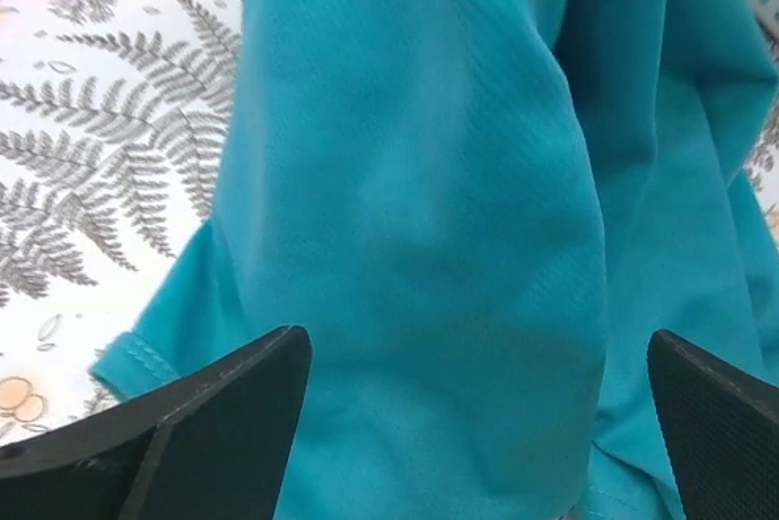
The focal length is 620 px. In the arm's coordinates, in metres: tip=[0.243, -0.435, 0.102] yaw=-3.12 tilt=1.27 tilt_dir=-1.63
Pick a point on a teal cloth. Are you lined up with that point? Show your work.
Teal cloth: pixel (504, 93)
Where the gripper would land, going straight down: (474, 343)
Error right in the image ≈ -0.010 m, ignoring height (the point only appears right of the landing spot because of the viewpoint)
Error up in the image ≈ 0.027 m
Image right, in the arm's axes = (cos(yaw), sin(yaw)) = (cos(-3.12), sin(-3.12)) = (-1.000, -0.022)
Image up, in the arm's axes = (-sin(yaw), cos(yaw)) = (0.022, -1.000)
Move = error right × image right + error up × image up = -0.010 × (-1.000, -0.022) + 0.027 × (0.022, -1.000) = (0.011, -0.027) m
Target = tip + move = (0.243, -0.435) + (0.011, -0.027) = (0.254, -0.462) m
Length of the move = √(0.011² + (-0.027)²) = 0.029 m
Lined up (within 0.02 m)? 0.029 ≥ 0.02, so no
